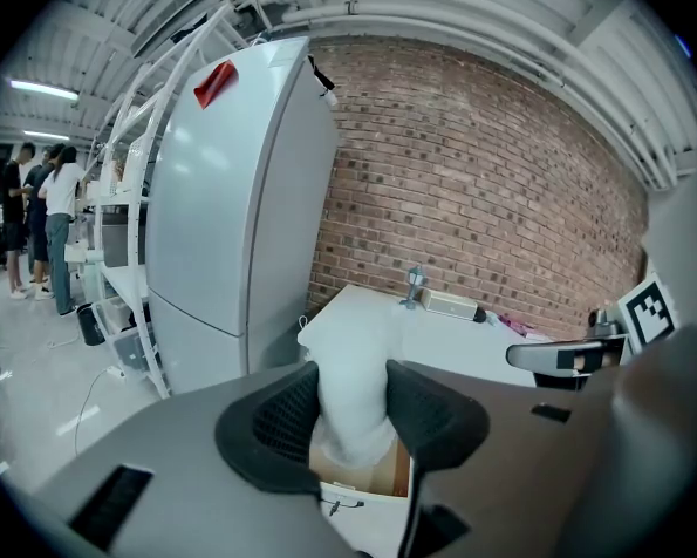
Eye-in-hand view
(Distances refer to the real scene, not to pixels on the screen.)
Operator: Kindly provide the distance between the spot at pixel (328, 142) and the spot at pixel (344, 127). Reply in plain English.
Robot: I'd say 30.9 centimetres.
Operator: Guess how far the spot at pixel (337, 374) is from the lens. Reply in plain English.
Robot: Roughly 8.1 centimetres.
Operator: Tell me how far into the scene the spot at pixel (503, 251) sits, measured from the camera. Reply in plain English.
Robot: I'd say 78.7 centimetres.
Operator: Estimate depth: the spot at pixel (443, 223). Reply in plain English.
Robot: It's 82.5 centimetres away.
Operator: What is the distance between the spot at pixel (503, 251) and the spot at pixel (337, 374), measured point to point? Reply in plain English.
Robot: Looks like 113.1 centimetres.
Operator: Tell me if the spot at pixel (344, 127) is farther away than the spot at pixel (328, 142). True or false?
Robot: true
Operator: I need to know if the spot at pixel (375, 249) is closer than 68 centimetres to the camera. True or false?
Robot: false
